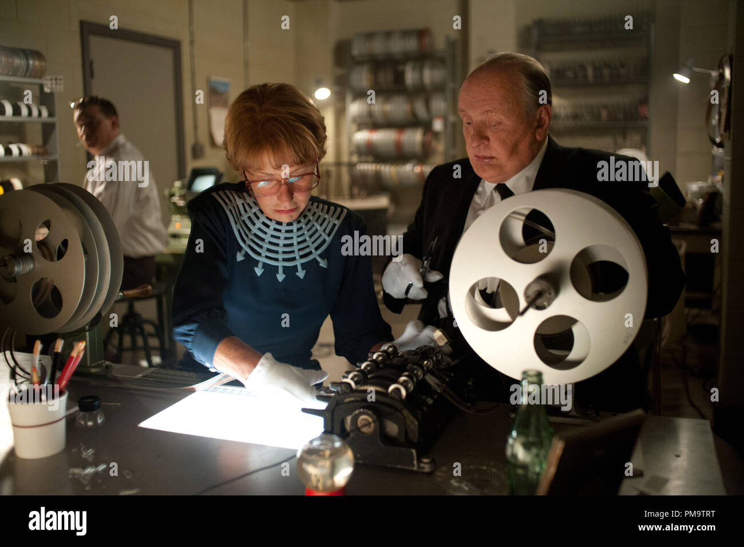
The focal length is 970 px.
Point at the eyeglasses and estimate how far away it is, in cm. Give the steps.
Position in the image: (277, 184)
Opposite edges: (245, 188), (320, 178)
Span in pixels = √((320 − 245)² + (188 − 178)²) = 76 px
True span ≈ 14.6 cm
Distance from the camera = focal length × true span ÷ span in pixels = 970 × 14.6 ÷ 76 = 186.3 cm
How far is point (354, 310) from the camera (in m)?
2.07
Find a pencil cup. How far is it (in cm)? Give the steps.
Position in the image: (38, 422)
Opposite edges: (38, 390), (38, 457)
Span in pixels = 457 − 390 = 67 px
True span ≈ 10.6 cm
Distance from the camera = focal length × true span ÷ span in pixels = 970 × 10.6 ÷ 67 = 153.5 cm
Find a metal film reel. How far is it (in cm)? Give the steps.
Position in the image: (551, 284)
Opposite edges: (450, 283), (646, 287)
Span in pixels = √((646 − 450)² + (287 − 283)²) = 196 px
True span ≈ 30.6 cm
Distance from the camera = focal length × true span ÷ span in pixels = 970 × 30.6 ÷ 196 = 151.4 cm
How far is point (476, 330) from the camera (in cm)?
156.3
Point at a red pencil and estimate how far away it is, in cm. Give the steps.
Position in the image: (70, 365)
Opposite edges: (59, 390), (81, 341)
Span in pixels = √((81 − 59)² + (390 − 341)²) = 54 px
True span ≈ 9.1 cm
Distance from the camera = focal length × true span ÷ span in pixels = 970 × 9.1 ÷ 54 = 163.5 cm
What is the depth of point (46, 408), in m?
1.55
